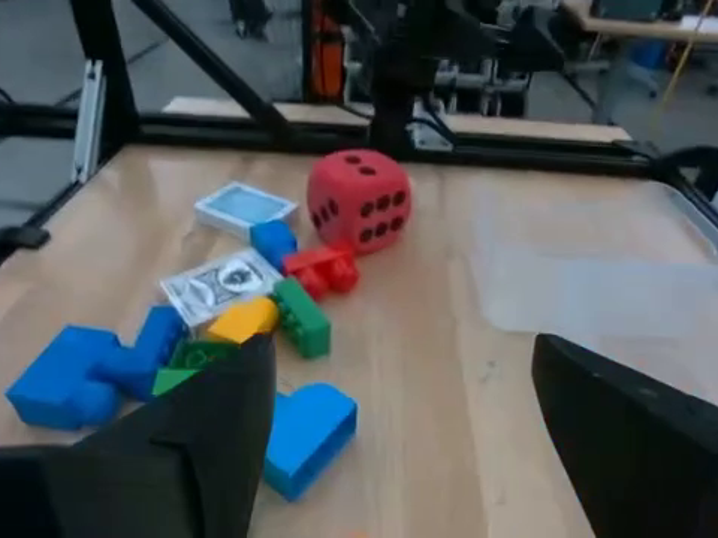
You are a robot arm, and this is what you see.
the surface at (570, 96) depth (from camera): 3259 millimeters
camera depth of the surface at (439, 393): 356 millimeters
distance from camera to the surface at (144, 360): 328 millimeters
